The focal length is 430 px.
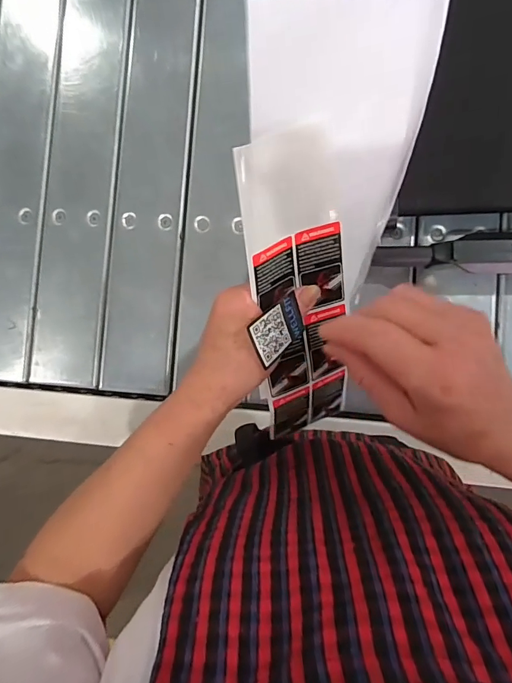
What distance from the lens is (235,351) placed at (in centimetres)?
27.9

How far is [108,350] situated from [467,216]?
1.625ft

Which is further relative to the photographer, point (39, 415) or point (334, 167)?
point (39, 415)

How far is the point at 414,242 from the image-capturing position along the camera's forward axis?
20.95 inches

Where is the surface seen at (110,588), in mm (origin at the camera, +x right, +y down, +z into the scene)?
(-96, 162, 298)

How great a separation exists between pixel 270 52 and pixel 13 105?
573mm

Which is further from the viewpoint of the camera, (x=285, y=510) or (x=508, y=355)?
(x=508, y=355)

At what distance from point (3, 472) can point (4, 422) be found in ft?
3.693

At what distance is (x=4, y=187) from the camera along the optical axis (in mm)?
595

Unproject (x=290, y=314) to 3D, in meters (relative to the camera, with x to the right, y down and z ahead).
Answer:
(0.024, -0.019, 0.293)

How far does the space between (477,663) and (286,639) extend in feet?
0.249

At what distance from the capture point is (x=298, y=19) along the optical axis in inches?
7.91

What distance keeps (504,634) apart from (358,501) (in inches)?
3.89

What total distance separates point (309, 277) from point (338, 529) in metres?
0.162

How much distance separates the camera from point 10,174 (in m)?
0.594

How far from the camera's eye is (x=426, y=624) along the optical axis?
0.188 m

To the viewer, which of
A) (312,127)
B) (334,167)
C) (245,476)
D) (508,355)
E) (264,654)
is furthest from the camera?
(508,355)

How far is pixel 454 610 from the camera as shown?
198 mm

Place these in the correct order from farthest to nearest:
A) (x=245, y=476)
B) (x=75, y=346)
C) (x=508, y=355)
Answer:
(x=75, y=346), (x=508, y=355), (x=245, y=476)

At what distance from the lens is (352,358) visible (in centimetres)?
23.1

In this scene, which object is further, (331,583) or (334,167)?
(334,167)

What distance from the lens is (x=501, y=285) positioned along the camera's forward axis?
0.516m

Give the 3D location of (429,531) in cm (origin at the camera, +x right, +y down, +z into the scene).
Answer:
(9.3, 10.1, 23.5)
